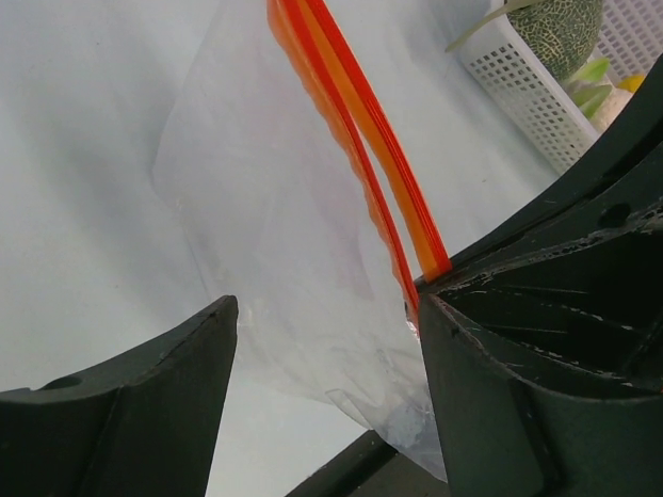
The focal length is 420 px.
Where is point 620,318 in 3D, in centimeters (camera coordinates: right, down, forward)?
(9.9, 2.4, 14.1)

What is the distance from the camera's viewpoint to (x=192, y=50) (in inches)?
14.87

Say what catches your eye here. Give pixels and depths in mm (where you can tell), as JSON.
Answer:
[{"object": "zipper", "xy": [355, 133]}, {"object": "bag", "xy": [275, 229], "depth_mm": 399}]

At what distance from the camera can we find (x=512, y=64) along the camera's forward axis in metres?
0.442

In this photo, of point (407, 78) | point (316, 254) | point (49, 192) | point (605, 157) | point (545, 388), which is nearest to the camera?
point (545, 388)

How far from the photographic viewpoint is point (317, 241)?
41.2 centimetres

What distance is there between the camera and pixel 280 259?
1.312 feet

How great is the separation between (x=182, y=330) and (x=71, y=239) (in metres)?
0.282

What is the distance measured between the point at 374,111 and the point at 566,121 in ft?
1.354

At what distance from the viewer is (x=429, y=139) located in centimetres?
48.1

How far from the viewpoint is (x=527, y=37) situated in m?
0.430

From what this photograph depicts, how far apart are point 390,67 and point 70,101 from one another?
316mm

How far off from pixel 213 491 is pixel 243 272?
0.195m

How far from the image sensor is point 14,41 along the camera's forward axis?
323 mm

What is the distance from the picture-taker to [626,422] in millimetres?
47

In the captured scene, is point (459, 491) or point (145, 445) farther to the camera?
point (459, 491)

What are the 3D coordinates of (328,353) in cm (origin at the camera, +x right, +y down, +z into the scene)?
(-0.3, 10.2, 40.7)

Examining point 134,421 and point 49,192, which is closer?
point 134,421
